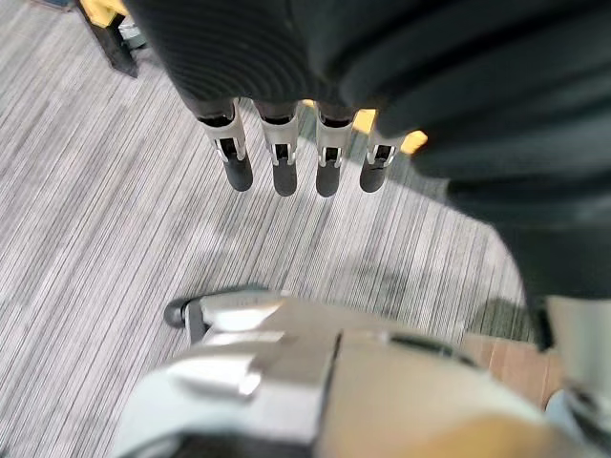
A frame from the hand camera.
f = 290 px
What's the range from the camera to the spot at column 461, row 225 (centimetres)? Approx. 63.3 cm
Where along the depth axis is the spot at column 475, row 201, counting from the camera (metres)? Approx. 0.074 m
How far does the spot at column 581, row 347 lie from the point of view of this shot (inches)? Approx. 3.4 in
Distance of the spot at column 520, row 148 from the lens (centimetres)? Approx. 5.6 cm
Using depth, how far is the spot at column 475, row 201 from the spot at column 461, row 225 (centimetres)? Approx. 62.7 cm
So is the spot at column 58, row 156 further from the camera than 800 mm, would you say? No
